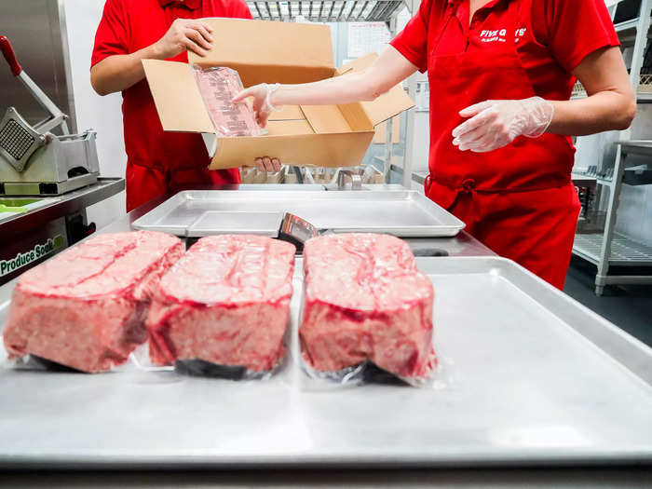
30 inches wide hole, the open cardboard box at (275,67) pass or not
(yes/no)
Yes
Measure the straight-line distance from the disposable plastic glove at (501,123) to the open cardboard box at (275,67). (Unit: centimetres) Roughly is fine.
72
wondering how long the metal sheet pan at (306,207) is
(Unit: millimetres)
673
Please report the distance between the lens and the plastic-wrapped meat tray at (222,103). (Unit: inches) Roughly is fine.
56
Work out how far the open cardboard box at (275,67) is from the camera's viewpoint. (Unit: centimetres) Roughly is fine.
154
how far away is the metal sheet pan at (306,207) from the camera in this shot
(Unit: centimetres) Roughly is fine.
130
